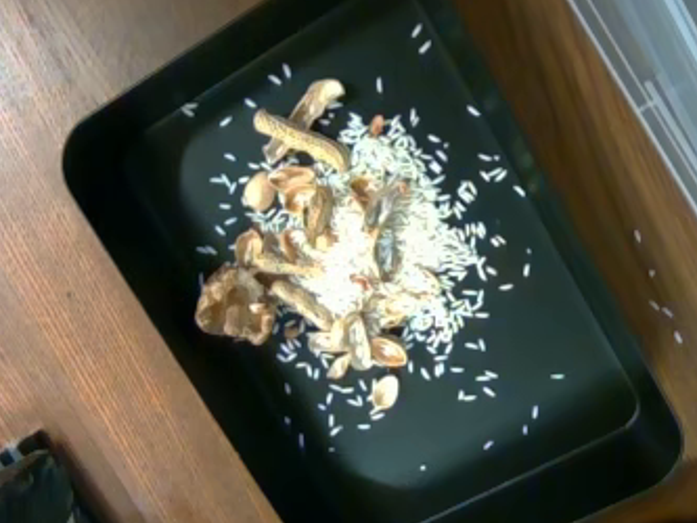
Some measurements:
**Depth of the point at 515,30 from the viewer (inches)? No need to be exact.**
~12 in.

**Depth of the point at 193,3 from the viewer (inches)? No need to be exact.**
~13 in.

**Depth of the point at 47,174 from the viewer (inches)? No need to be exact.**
~14 in.

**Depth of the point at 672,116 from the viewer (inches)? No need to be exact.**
~12 in.

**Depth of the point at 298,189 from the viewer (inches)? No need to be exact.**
~13 in.

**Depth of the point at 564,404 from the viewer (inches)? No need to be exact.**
~13 in.

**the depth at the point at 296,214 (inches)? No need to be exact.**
~13 in.

